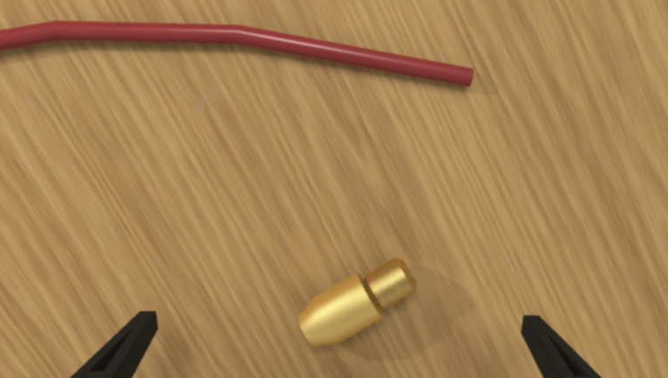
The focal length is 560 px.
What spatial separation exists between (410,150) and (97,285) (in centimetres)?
10.5

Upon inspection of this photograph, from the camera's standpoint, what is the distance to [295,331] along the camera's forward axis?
178mm

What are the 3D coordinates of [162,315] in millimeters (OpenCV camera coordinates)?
(-54, 40, 176)

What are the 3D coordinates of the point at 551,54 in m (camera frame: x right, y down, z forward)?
(0.065, -0.040, 0.165)

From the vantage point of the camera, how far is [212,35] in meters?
0.156

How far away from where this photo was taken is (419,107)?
16.6cm

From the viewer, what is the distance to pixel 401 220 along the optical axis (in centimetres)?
17.2

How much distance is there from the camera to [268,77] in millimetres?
164

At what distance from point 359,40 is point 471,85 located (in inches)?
1.40

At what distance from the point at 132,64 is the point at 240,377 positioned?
0.102 metres

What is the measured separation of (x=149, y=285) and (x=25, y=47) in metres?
0.078

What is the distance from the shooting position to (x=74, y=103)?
16.4 cm

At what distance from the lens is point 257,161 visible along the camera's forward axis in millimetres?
168

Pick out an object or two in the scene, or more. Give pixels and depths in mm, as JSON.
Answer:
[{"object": "plug", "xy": [355, 303], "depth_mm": 161}]

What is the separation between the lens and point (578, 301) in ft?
0.586
